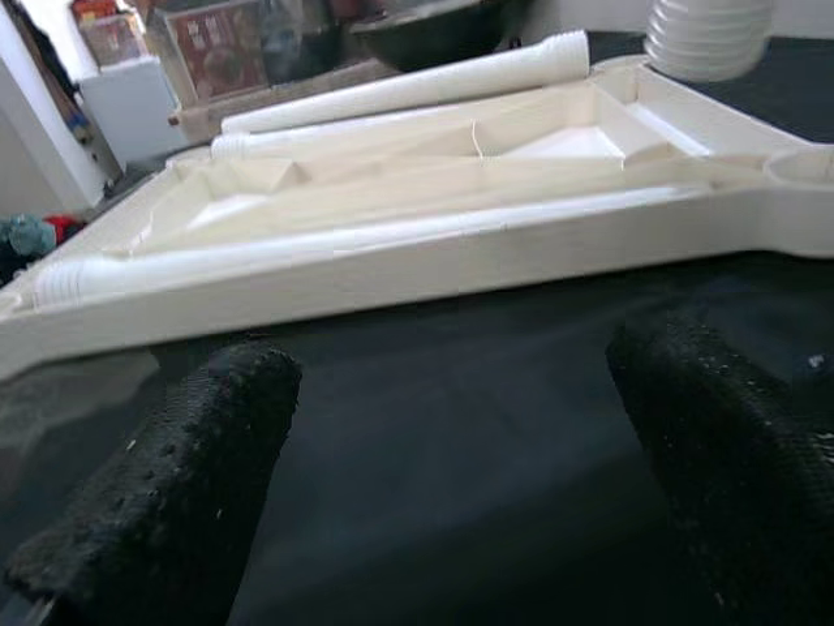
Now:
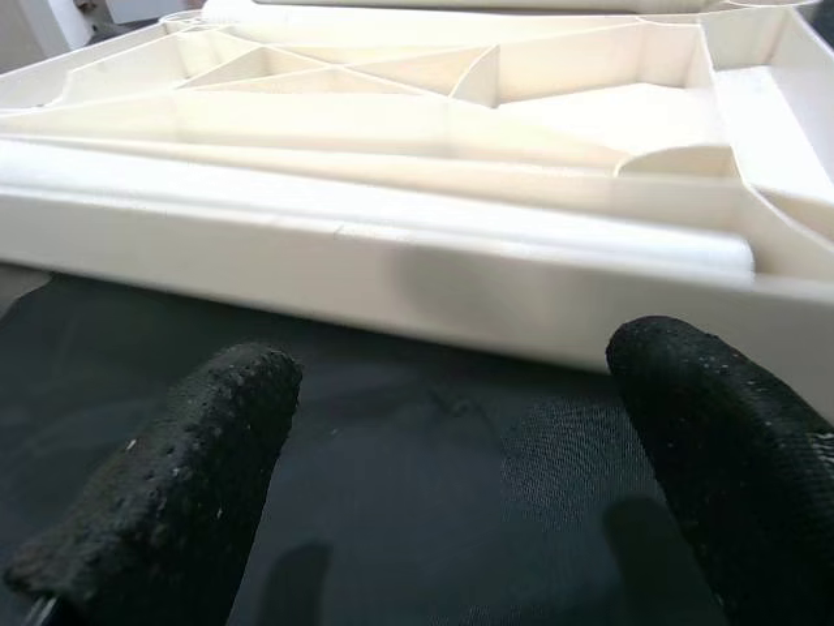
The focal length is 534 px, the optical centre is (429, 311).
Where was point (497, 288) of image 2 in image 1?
moved
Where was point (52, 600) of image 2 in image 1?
on the gripper
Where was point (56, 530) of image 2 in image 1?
on the gripper
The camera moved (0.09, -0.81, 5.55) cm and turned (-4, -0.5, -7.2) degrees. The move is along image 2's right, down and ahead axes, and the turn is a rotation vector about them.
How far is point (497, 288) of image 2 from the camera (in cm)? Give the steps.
In image 1: it moved, so can't triangulate
Depth ~ 13.8 cm
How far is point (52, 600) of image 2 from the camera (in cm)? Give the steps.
In image 1: it moves with the camera, so can't triangulate
Depth ~ 5.0 cm
